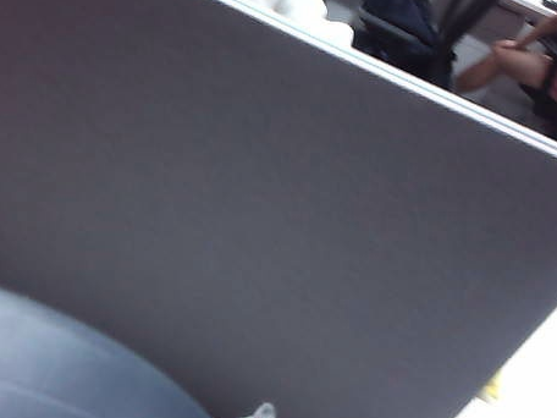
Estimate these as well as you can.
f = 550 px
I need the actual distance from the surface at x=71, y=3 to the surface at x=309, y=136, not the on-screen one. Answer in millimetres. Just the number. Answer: 148
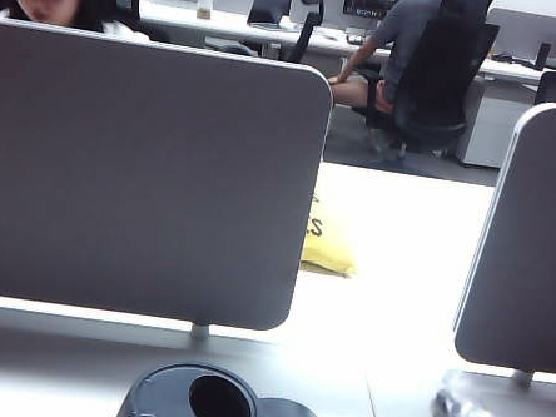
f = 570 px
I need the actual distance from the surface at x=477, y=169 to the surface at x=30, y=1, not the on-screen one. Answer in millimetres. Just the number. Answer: 3231
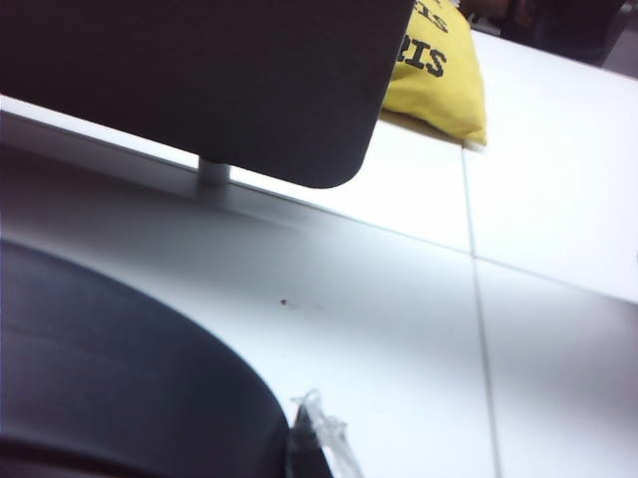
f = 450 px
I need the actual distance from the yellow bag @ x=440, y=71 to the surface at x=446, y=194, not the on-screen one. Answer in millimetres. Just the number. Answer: 152
